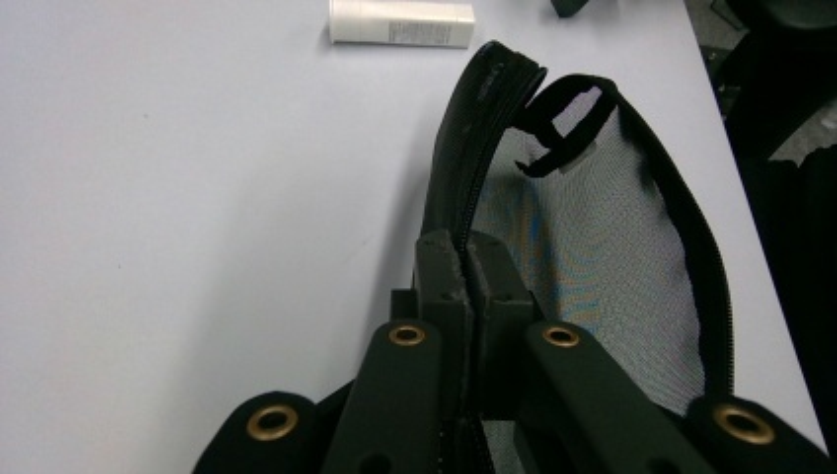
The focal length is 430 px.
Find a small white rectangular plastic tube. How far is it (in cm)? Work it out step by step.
Pixel: (423, 24)
Endpoints: (329, 20), (471, 25)
Size in the image = √((471 − 329)² + (25 − 20)²) = 142 px
Physical size ≈ 8.6 cm
Depth = focal length × physical size / size in the image = 430 × 8.6 / 142 = 26.0 cm
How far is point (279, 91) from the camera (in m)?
0.250
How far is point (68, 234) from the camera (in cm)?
19.8
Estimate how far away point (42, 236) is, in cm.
19.7
